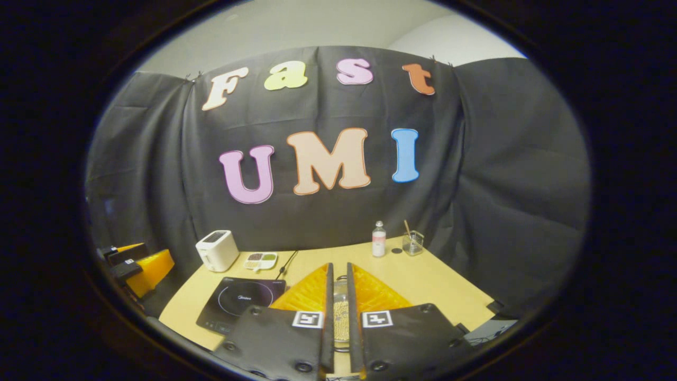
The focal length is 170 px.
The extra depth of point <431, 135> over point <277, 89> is fifteen centimetres.
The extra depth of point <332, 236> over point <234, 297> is forty-eight centimetres.
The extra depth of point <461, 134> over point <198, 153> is fourteen centimetres.
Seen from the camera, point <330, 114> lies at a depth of sixty-nine centimetres.
